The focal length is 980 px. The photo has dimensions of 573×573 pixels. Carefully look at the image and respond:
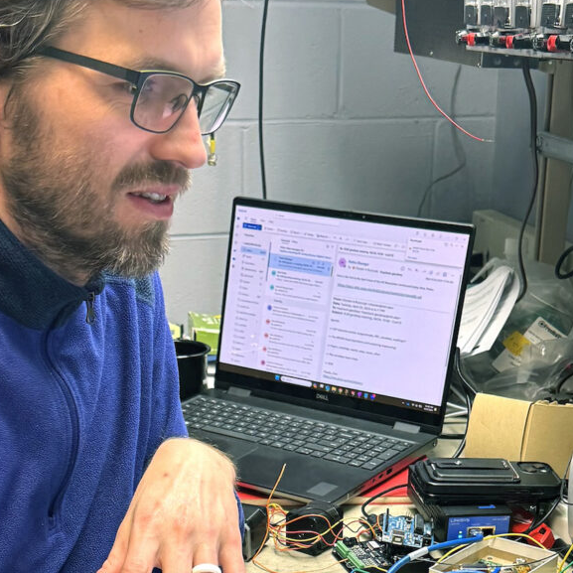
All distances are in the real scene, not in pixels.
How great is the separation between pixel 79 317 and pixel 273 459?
0.49 meters

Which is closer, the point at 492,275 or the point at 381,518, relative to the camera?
the point at 381,518

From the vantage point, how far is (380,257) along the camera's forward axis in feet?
4.90

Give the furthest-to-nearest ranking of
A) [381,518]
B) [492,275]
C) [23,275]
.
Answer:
[492,275] → [381,518] → [23,275]

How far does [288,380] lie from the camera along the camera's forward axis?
61.9 inches

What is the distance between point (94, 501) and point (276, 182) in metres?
1.26

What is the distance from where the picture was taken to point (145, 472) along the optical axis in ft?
3.36

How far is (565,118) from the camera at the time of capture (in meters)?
1.77

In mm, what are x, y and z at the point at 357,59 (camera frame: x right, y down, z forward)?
(152, -492, 2169)

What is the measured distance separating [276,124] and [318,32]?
0.69 ft

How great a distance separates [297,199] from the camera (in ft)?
7.26

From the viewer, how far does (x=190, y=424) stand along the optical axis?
1520 mm

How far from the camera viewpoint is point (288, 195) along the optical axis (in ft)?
7.21

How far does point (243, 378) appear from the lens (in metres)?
1.61

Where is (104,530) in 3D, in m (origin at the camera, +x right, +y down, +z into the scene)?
(-0.19, 0.26, 1.02)

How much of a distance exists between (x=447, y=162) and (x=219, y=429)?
1.03 m

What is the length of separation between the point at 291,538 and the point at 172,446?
261 mm

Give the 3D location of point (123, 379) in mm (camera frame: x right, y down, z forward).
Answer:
(-182, 104, 1080)

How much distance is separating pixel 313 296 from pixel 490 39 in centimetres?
47

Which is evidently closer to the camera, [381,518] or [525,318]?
[381,518]

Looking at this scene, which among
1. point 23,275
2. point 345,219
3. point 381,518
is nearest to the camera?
point 23,275

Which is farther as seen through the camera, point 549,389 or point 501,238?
point 501,238

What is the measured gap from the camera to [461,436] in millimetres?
1531
